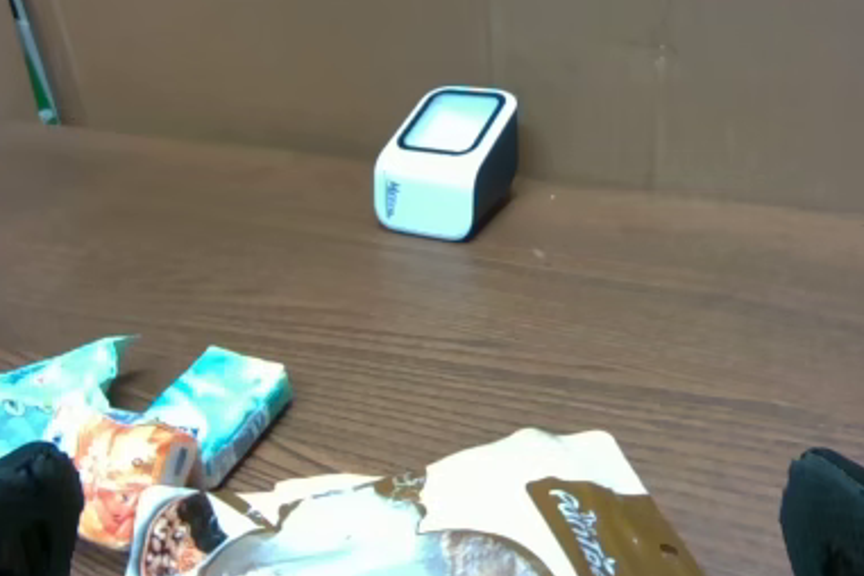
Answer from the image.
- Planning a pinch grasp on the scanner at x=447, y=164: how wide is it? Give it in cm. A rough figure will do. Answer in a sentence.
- The real width of the scanner at x=447, y=164 is roughly 12 cm.
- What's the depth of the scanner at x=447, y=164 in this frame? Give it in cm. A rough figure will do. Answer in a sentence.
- As far as I can tell, the scanner at x=447, y=164 is 56 cm from the camera.
